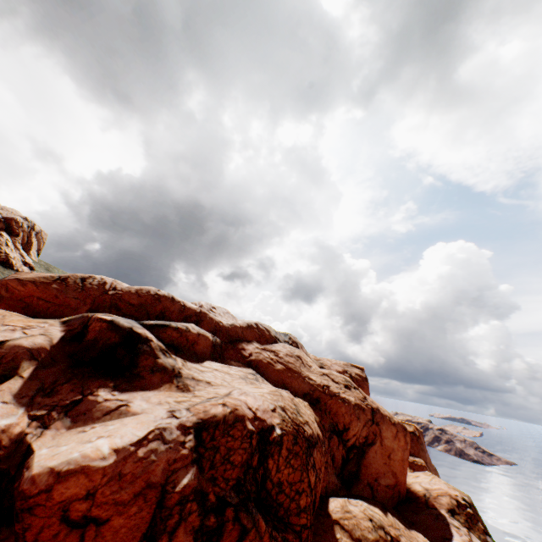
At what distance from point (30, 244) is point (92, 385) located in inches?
3436

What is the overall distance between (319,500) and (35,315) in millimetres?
28785

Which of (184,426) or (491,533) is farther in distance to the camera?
(491,533)

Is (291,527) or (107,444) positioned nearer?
(107,444)

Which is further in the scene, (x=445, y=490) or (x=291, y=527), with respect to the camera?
(x=445, y=490)

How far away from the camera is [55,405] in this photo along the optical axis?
50.8ft

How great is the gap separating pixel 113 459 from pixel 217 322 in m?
19.6

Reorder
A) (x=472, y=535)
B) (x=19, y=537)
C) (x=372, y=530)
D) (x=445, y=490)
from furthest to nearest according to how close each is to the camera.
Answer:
(x=445, y=490)
(x=472, y=535)
(x=372, y=530)
(x=19, y=537)

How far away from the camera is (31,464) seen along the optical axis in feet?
38.9

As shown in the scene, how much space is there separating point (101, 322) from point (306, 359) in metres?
22.9

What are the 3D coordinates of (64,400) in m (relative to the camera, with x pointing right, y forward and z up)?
(-12.11, 15.91, -7.63)

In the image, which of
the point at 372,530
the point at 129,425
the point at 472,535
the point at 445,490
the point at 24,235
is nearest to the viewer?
the point at 129,425

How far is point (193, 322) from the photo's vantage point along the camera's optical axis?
97.0ft

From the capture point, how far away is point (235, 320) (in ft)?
142

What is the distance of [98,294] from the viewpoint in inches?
1088

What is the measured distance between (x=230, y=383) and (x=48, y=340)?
44.2 ft

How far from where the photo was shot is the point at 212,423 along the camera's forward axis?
15633mm

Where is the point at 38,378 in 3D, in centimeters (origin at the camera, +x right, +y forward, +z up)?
(-1430, 1667, -664)

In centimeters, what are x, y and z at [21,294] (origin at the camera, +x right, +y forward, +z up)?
(-2298, 2497, -215)

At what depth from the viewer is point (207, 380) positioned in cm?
2112

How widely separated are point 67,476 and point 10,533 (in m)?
3.46

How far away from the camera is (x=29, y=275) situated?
27016mm

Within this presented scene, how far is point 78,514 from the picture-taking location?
35.6 feet
